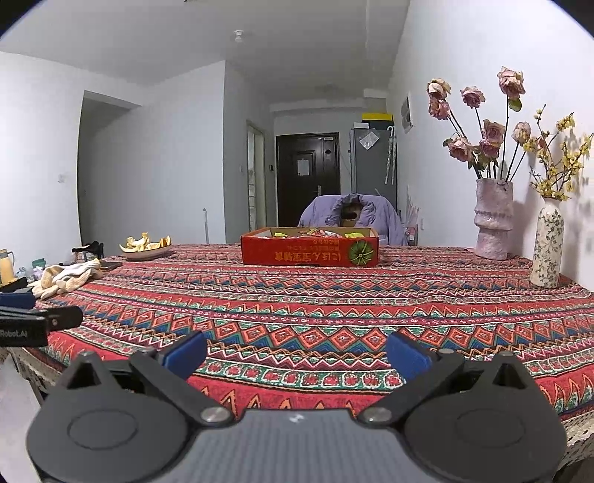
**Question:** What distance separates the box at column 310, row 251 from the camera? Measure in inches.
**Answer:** ~25 inches.

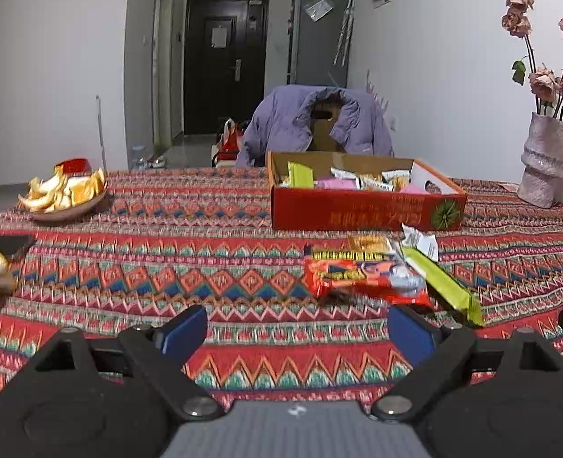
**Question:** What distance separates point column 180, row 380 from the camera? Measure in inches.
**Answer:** ~3 inches.

